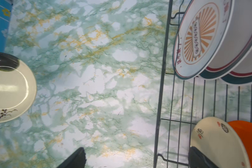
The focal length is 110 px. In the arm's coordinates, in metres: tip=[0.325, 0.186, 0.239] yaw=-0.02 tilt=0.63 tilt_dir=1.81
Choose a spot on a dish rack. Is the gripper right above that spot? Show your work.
Dish rack: pixel (161, 98)
Spot straight below the gripper: (148, 122)
Offset right in the picture ≈ 0.041 m
Offset up in the picture ≈ 0.067 m
Picture right, in the arm's axes = (cos(yaw), sin(yaw)) = (cos(-0.02), sin(-0.02)) = (1.000, -0.020)
Picture up, in the arm's axes = (-sin(yaw), cos(yaw)) = (0.020, 1.000)
Move = offset right × picture right + offset up × picture up = 0.041 × (1.000, -0.020) + 0.067 × (0.020, 1.000) = (0.042, 0.066) m
New position = tip + move = (0.325, 0.186) + (0.042, 0.066) = (0.367, 0.252) m
Distance to move = √(0.042² + 0.066²) = 0.078 m
Lined up (within 0.02 m)? 0.078 ≥ 0.02, so no
